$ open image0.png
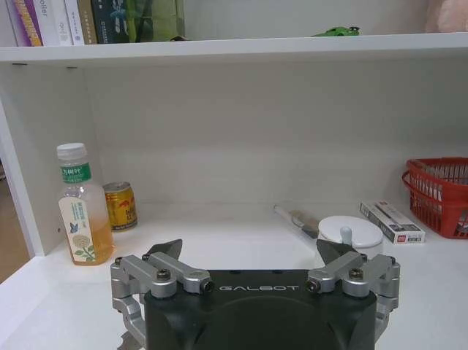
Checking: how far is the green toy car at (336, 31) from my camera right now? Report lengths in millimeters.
449 mm.
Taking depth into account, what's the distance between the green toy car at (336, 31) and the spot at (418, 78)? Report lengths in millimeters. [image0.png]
277 mm.
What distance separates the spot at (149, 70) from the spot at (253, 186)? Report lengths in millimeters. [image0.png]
354 mm.
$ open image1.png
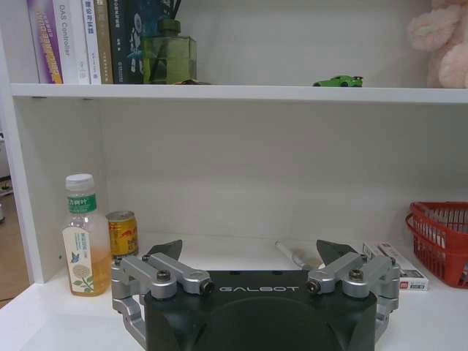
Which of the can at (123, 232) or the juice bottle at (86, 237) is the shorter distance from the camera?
The juice bottle.
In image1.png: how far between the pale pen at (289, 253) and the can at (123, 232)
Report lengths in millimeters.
349 mm.
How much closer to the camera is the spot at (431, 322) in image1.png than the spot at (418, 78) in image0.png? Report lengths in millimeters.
161 mm.
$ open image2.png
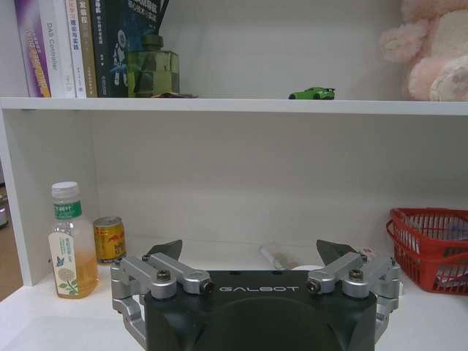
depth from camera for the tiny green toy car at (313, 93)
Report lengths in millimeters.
487 mm.
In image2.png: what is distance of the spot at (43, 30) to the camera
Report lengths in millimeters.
487 mm.
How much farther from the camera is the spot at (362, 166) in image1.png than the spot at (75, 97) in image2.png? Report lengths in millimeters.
150 mm.
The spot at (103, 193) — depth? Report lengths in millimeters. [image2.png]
745 mm.
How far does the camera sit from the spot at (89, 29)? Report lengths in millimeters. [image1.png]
454 mm.
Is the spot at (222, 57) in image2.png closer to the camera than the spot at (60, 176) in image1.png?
No.
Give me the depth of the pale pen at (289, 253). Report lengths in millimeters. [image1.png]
620 mm.
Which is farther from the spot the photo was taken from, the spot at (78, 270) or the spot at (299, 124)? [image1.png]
The spot at (299, 124).
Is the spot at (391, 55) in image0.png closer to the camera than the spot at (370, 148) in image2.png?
Yes.
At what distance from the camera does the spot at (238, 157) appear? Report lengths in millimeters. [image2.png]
687 mm.
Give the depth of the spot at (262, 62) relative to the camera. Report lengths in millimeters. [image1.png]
618 mm.
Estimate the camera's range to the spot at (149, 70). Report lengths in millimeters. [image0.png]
631 mm.
